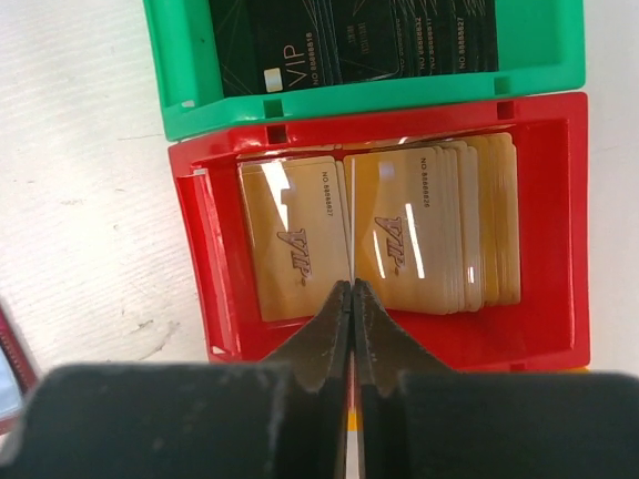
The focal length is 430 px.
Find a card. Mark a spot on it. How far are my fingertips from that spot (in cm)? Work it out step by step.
Where the fingertips would meet: at (352, 293), depth ≈ 14.9 cm
Card: at (292, 196), depth ≈ 23.7 cm
Forward = object depth - fingertip depth = 23.7 - 14.9 = 8.8 cm
Right of the fingertips ≈ -3.4 cm
Down from the fingertips ≈ -4.2 cm
Straight-line distance = √(forward² + right² + down²) = √(8.8² + (-3.4)² + (-4.2)²) = 10.3 cm
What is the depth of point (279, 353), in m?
0.088
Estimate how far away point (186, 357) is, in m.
0.257
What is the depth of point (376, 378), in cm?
7.1
